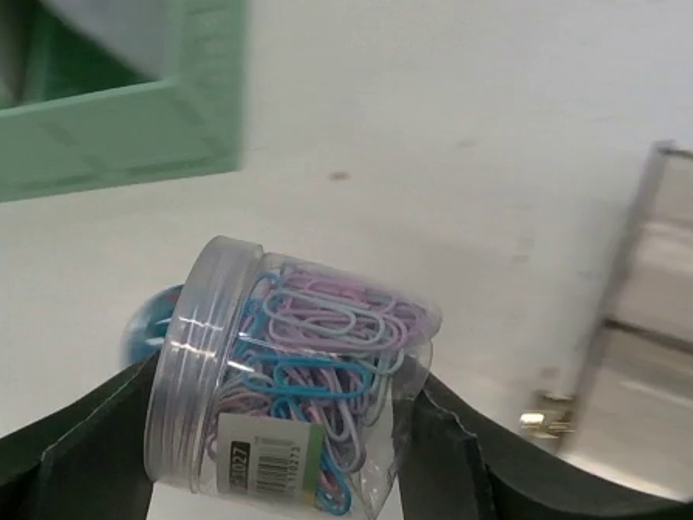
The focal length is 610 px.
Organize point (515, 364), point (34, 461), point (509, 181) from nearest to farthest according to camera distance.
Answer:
point (34, 461) < point (515, 364) < point (509, 181)

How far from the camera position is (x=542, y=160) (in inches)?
13.24

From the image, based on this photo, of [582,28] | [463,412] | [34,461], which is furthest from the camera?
[582,28]

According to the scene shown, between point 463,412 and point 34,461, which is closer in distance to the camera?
point 34,461

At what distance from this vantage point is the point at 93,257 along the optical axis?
14.90 inches

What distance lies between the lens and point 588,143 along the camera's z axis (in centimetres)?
33.4

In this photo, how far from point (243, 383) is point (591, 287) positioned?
0.238m

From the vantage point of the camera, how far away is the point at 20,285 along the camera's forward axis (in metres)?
0.384

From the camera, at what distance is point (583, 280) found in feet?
1.015

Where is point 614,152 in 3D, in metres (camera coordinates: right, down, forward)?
(0.139, -0.055, 0.329)

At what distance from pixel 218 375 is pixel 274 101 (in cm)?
29.8

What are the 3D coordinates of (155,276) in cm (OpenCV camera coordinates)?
(-11.7, 1.0, 36.4)

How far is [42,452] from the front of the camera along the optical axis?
82 millimetres

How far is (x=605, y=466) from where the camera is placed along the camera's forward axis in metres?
0.277

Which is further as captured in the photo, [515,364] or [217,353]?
[515,364]

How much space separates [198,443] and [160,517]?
23.3 cm

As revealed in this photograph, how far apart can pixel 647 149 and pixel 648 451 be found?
0.500 feet

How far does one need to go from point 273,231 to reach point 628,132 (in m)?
0.199

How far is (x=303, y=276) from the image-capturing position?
0.129 meters

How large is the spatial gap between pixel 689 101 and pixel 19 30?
0.352m

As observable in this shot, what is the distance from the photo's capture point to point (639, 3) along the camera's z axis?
1.165ft

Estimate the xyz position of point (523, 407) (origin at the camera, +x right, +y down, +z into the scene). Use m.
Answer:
(0.085, 0.072, 0.294)
